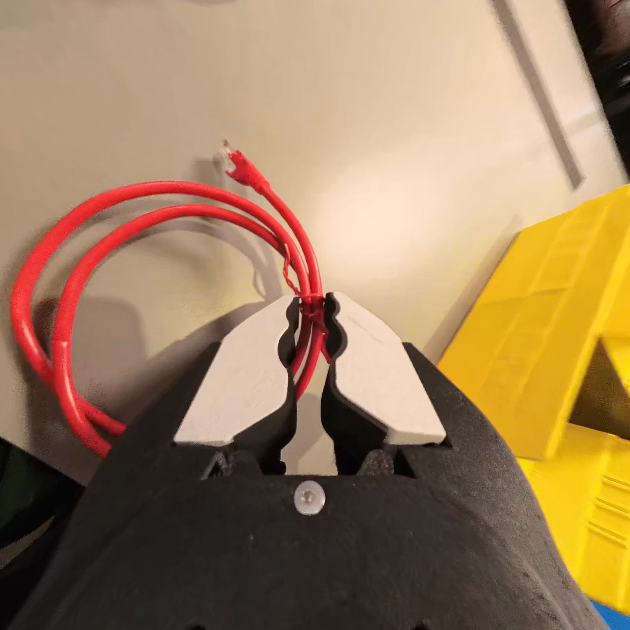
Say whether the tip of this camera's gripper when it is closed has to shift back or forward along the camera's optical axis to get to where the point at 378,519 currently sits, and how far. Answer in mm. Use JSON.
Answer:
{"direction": "back", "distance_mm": 97}

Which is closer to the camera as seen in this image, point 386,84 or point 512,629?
point 512,629

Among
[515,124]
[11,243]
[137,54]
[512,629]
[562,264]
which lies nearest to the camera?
[512,629]

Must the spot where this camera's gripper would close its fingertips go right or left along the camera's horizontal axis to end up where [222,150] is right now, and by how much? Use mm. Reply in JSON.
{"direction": "left", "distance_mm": 58}

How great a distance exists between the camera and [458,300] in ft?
0.855

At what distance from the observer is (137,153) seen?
0.147m

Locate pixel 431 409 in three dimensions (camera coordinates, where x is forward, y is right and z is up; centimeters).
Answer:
(7.1, 3.1, -2.5)

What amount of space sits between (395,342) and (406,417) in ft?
0.102

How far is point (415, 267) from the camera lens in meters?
0.237

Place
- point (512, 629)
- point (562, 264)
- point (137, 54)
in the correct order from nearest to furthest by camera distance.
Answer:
point (512, 629)
point (137, 54)
point (562, 264)

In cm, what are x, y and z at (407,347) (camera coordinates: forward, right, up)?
(9.2, 3.2, -1.1)

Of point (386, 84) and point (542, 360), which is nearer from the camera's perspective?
point (542, 360)

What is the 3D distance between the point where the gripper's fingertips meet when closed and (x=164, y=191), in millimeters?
95

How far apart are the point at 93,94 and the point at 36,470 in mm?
311

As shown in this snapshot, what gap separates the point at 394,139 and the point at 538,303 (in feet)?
0.593

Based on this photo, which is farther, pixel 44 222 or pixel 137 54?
pixel 137 54

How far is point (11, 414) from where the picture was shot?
12.0 cm

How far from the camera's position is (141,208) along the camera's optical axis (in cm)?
14.7

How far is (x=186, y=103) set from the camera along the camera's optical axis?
0.159 m

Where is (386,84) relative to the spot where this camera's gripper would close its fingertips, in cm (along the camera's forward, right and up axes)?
(8.7, 6.3, 19.3)

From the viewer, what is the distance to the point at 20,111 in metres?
0.127

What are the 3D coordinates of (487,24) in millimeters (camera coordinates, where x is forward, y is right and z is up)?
(301, 196, 331)

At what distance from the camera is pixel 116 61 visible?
0.145 m

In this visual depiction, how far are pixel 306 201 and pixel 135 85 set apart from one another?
0.375ft

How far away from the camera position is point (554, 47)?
14.56 inches

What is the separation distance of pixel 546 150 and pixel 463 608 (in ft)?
1.625

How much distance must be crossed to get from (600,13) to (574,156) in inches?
47.77
